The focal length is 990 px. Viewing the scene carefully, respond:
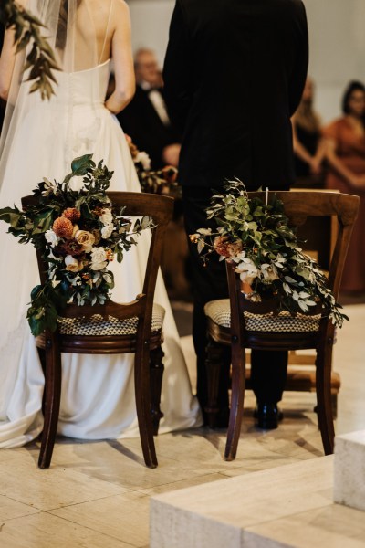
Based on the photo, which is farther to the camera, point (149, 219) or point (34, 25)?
point (149, 219)

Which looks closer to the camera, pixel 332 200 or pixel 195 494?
pixel 195 494

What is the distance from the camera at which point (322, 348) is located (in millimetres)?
3908

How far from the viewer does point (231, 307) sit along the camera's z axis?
3875 millimetres

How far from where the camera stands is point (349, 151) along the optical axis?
10352 mm

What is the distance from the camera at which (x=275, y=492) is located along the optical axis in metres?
2.87

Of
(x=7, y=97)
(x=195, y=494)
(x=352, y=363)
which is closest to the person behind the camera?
(x=195, y=494)

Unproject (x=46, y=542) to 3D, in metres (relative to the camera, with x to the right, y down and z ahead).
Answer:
(-0.41, 0.81, 3.00)

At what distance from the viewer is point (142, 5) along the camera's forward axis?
11.5 m

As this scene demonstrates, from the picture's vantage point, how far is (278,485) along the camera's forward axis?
9.62ft

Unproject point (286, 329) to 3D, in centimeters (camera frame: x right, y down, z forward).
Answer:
(40, 22, 386)

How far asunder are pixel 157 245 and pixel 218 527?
4.73 ft

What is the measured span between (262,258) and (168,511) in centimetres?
124

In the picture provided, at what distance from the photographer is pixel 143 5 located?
37.7 ft

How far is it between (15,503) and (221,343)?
1169 millimetres

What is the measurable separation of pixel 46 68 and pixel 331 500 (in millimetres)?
1442

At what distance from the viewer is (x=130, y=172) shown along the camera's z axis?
4.44 metres

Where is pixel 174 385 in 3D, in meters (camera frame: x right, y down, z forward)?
(-0.03, 0.49, 4.37)

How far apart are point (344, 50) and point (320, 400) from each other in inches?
324

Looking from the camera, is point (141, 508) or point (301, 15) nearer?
point (141, 508)

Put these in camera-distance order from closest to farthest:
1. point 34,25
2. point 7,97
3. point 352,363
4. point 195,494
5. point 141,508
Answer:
point 34,25 → point 195,494 → point 141,508 → point 7,97 → point 352,363

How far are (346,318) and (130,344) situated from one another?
2.75 ft

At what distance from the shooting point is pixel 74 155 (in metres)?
4.24
